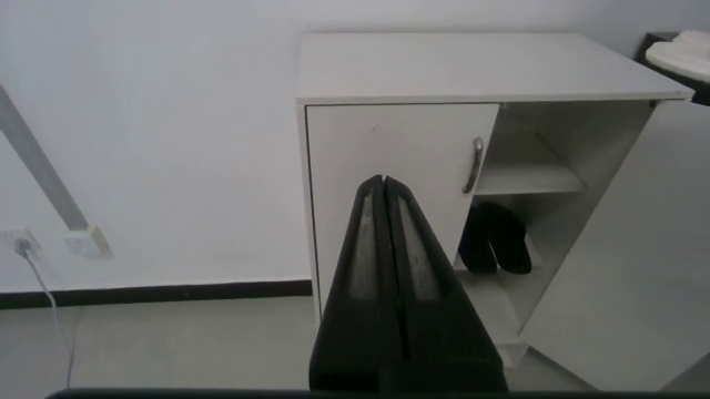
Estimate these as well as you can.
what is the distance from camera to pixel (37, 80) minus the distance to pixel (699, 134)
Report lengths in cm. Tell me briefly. Around 16.6 centimetres deeper.
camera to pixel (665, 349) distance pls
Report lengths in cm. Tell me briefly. Somewhere near 61.2 centimetres.
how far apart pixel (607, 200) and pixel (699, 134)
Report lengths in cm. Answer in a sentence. They're about 13.9 centimetres apart.
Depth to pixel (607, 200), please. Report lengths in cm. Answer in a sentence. Pixel (607, 200) sits about 55.2 centimetres away.
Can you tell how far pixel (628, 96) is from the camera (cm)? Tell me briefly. Maybe 42.9 centimetres.
